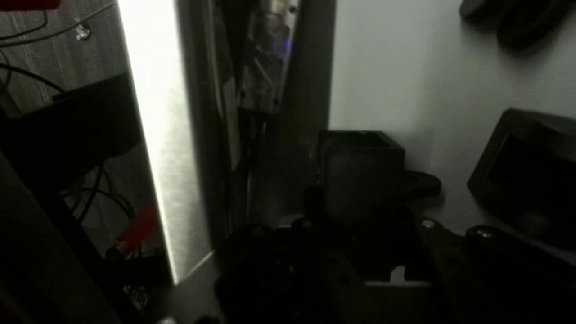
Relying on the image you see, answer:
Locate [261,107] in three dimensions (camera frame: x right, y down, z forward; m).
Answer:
(-0.013, -0.025, 0.147)

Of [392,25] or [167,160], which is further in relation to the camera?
[392,25]

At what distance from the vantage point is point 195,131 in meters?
0.09

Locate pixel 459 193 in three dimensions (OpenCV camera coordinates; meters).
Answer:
(0.090, 0.016, 0.174)

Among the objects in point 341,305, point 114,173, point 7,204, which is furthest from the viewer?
point 114,173

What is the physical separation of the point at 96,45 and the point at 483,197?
1.13 metres

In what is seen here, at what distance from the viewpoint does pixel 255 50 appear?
139 millimetres

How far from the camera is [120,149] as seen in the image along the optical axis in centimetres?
36.5

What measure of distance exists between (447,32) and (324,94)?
2.29 inches

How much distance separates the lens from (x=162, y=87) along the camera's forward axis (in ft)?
0.29

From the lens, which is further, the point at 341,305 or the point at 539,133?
the point at 539,133

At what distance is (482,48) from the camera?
143 millimetres

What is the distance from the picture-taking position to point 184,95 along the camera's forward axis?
0.09 metres

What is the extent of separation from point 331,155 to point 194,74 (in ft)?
0.20

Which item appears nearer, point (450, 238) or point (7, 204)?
point (450, 238)

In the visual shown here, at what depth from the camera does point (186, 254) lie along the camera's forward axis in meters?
0.11

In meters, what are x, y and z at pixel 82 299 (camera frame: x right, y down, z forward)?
(-0.136, 0.089, 0.217)

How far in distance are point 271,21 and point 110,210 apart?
1311 mm

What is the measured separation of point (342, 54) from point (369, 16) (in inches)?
0.73

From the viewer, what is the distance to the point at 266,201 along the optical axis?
0.18m

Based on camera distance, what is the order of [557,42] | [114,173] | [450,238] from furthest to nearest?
[114,173], [557,42], [450,238]

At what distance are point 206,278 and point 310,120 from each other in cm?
9.4

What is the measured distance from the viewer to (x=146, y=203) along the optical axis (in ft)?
4.03
